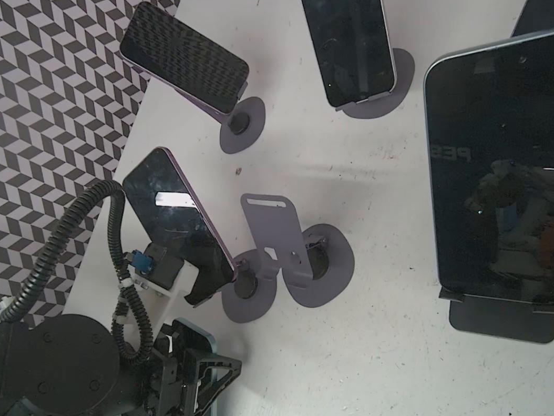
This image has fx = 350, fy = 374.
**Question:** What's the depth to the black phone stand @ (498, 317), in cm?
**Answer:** 26.9 centimetres

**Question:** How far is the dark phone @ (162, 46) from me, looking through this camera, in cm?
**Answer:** 43.2 centimetres

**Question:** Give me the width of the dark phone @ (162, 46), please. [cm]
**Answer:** 7.3 centimetres

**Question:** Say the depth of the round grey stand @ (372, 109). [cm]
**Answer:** 38.5 centimetres

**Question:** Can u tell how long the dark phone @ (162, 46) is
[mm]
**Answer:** 153 millimetres

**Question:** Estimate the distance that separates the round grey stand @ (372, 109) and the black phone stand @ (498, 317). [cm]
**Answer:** 22.7 centimetres

